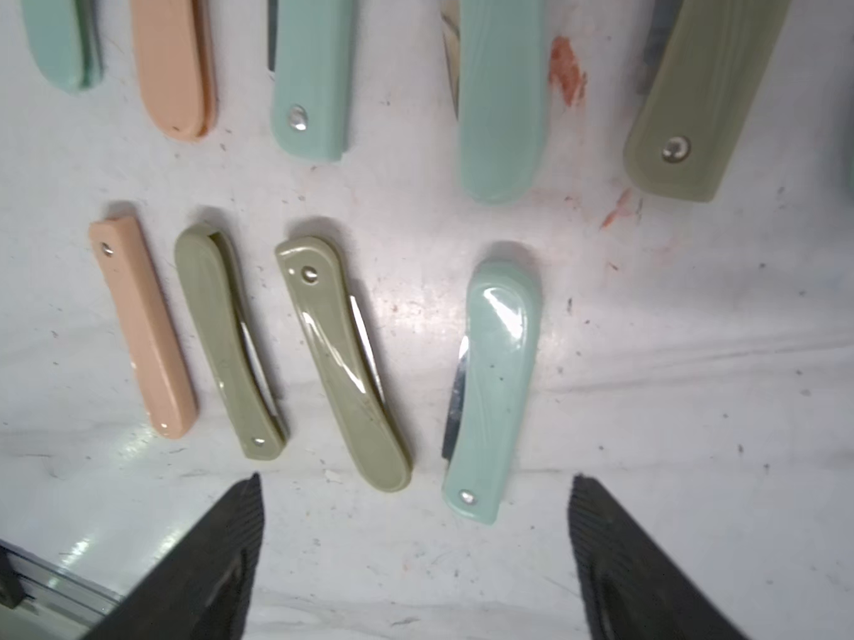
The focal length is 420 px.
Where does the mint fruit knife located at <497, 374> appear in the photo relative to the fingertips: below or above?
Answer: Above.
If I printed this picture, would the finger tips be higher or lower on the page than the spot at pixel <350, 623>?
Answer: Higher.
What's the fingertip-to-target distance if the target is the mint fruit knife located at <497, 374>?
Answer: 4.7 cm.
